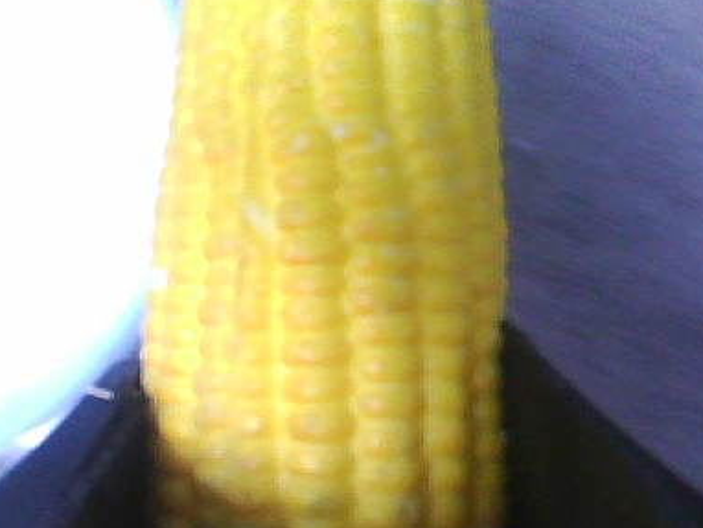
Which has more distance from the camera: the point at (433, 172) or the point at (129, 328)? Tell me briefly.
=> I think the point at (129, 328).
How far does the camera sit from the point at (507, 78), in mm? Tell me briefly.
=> 241 mm or so.
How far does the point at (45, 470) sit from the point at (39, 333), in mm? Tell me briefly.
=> Looks like 148 mm.
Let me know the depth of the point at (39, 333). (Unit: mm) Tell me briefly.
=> Its depth is about 227 mm.
